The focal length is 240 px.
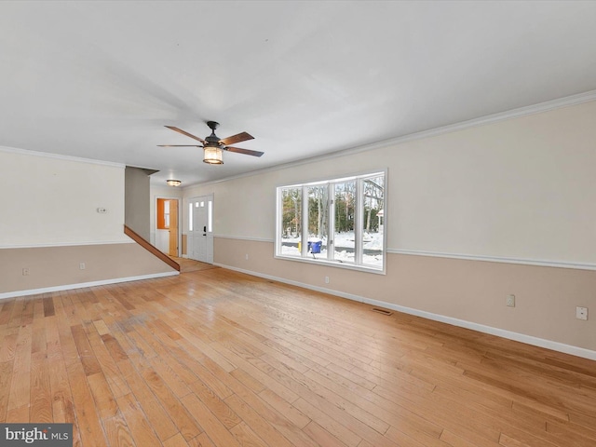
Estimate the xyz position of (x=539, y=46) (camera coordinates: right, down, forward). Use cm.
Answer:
(174, -128, 174)

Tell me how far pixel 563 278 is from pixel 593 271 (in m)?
0.23

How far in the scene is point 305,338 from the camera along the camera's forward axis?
9.12ft

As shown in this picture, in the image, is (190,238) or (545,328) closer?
(545,328)

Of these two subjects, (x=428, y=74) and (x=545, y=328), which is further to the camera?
(x=545, y=328)

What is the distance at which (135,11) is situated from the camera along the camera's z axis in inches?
57.3

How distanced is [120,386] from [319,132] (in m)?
3.45

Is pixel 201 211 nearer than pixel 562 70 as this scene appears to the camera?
No

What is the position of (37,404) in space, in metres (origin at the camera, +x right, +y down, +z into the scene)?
(-1.86, 1.30, 1.72)

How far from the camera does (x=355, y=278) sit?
4.12 m

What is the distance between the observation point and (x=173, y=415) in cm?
165

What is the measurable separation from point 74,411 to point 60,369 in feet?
2.43

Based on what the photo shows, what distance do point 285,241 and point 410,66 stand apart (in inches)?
160

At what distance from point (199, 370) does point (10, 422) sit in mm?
1152

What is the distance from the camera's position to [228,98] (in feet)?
8.07

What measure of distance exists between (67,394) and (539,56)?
4.44 meters

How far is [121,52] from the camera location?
70.7 inches

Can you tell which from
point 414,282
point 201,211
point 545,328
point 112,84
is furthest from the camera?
point 201,211

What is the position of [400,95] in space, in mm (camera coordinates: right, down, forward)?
(1033, -1285, 2420)

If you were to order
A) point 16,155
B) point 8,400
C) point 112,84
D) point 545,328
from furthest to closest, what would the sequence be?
1. point 16,155
2. point 545,328
3. point 112,84
4. point 8,400

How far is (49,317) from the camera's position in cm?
330

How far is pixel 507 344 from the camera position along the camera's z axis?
105 inches

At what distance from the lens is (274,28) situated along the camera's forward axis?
62.5 inches
